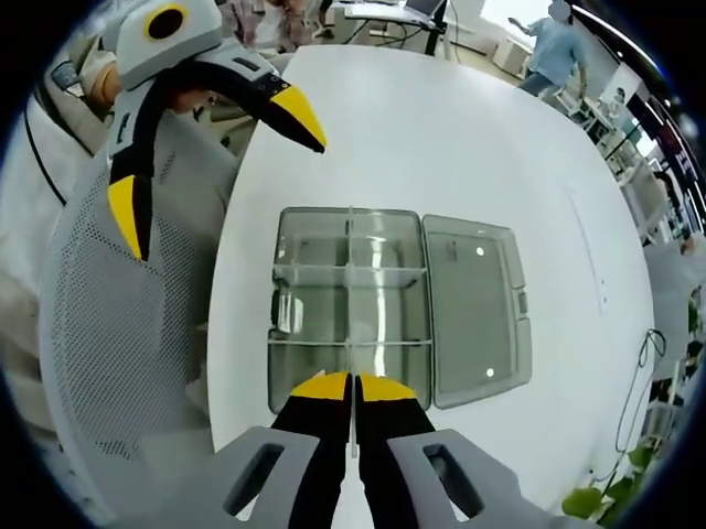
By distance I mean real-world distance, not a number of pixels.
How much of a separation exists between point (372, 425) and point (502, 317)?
178 millimetres

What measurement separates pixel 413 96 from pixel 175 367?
0.52 metres

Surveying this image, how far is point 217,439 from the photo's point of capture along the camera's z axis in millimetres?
153

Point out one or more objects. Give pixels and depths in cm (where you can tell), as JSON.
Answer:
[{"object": "box", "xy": [316, 237], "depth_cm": 22.3}, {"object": "thin clear divider", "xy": [350, 359]}]

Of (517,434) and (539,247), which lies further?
(539,247)

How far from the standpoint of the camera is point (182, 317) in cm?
18.7

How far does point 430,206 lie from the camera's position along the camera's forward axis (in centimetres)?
24.5

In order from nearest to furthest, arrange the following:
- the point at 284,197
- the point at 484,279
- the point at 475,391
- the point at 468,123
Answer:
the point at 475,391, the point at 484,279, the point at 284,197, the point at 468,123

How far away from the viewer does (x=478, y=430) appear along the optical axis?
0.559 feet

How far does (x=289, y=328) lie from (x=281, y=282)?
51 millimetres

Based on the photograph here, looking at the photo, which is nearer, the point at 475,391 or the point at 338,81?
the point at 475,391

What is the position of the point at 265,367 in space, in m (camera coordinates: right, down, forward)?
(-0.078, 0.087, 0.183)

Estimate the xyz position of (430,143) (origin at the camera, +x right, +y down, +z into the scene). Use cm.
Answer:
(10.8, -17.7, 28.2)

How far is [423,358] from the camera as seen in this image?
157mm

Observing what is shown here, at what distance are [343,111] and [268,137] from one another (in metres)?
0.12

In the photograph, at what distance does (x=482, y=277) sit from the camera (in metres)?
0.19

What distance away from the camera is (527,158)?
305 mm

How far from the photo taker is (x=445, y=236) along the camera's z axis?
20.2cm
